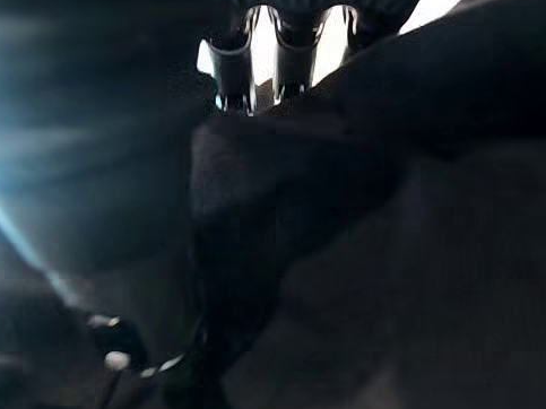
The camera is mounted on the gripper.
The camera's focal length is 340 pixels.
From where this photo was taken, how far away is point <192, 268>? A rough figure will do. Say it as you would aloud.
=> Eight centimetres.
How much distance separates the camera from point <93, 363>? A rough figure will do. Say it as you would aloud.
=> Eight centimetres.
camera to point <5, 406> distance pls
A rough figure will do. Say it as you would aloud.
=> Eight centimetres.
What's the depth to point <103, 397>? A rough figure will do. Say it as you would aloud.
=> Seven centimetres.
